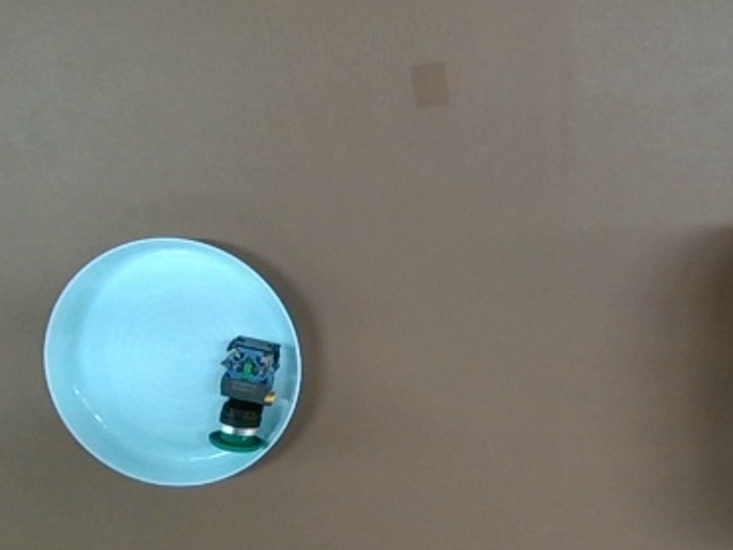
Teleop here, how wide is the round light blue dish at <142, 324> so I can set the jaws? 18.4 centimetres
Report the depth value at the round light blue dish at <142, 324>. 56.1 centimetres
